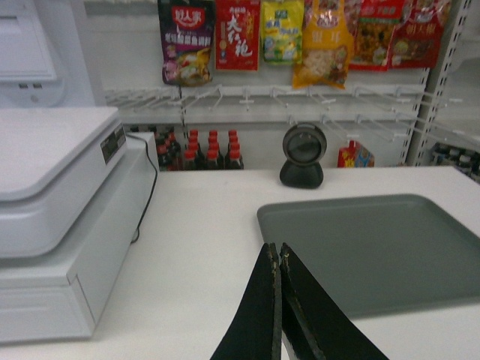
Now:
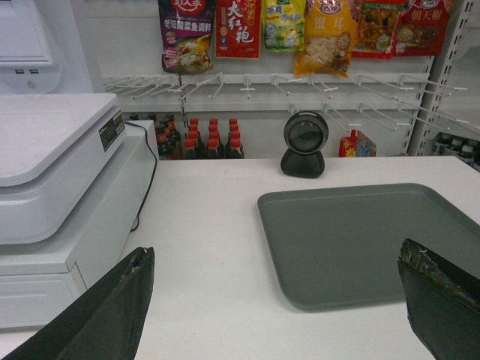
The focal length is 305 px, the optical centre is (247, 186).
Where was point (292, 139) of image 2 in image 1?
[290, 150]
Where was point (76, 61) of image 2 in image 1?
[78, 76]
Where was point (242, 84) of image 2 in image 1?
[241, 96]
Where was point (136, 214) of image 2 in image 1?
[137, 226]
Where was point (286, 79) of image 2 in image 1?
[285, 91]
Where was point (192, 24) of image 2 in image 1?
[192, 38]
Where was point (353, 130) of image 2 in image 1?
[351, 141]
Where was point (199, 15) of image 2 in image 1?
[199, 29]
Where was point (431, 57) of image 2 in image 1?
[427, 69]
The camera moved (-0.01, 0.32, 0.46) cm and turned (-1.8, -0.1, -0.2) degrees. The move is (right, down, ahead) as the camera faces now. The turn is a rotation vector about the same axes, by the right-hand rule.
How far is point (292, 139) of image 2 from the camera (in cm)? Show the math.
Match in image 1: (290, 150)
Lens distortion: small
Corrected for the turn = (290, 150) rotated by (1.8, 0.1, 0.2) degrees = (291, 140)
Shift in x = 291 - 292 = -1 px, too small to triangulate
Estimated depth ≈ 63.4 cm
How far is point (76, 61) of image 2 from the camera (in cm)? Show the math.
Match in image 1: (78, 76)
Lens distortion: small
Corrected for the turn = (78, 76) rotated by (1.8, 0.1, 0.2) degrees = (77, 65)
Shift in y = 65 - 61 = 4 px, too small to triangulate
Estimated depth ≈ 51.9 cm
